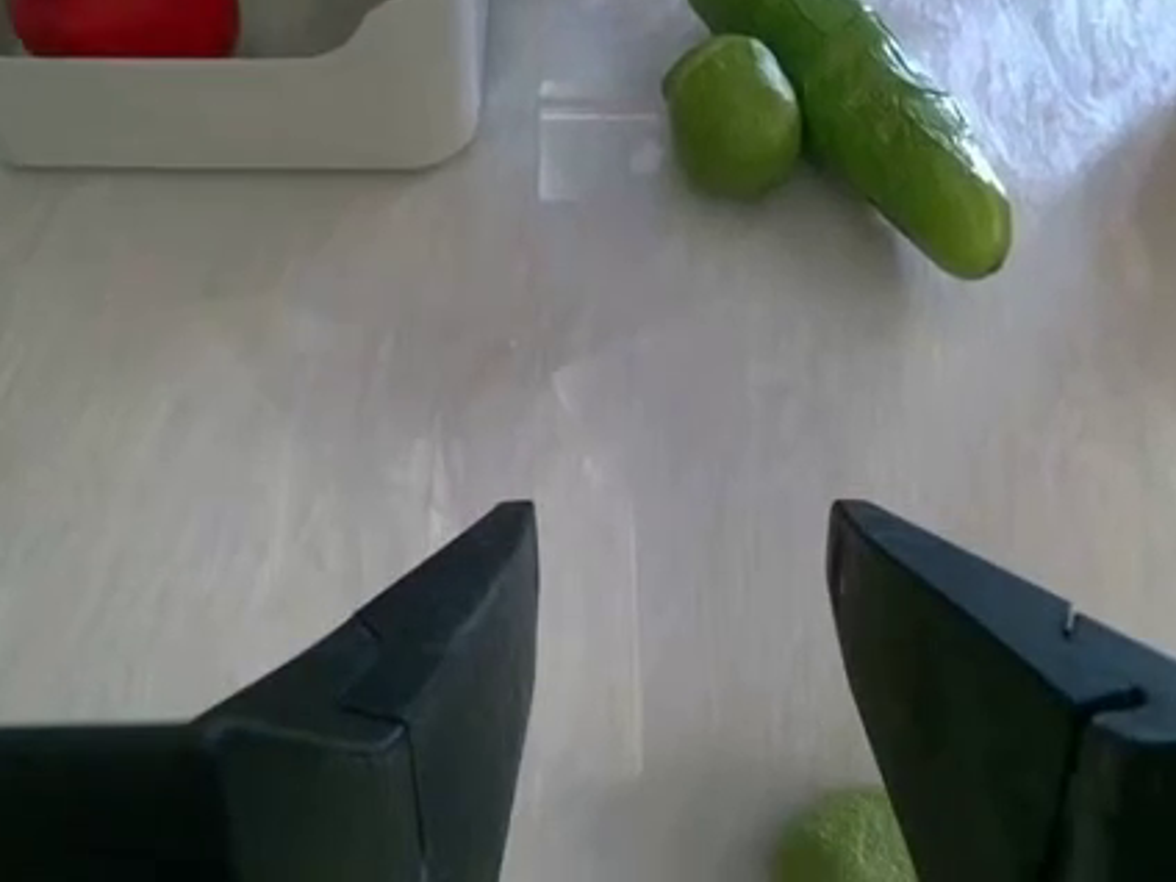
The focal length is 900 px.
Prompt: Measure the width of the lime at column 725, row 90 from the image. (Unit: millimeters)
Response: 42 millimeters

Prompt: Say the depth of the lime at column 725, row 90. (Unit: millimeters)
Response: 291 millimeters

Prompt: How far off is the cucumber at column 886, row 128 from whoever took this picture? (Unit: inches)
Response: 11.4 inches

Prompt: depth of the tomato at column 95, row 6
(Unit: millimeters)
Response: 284 millimeters

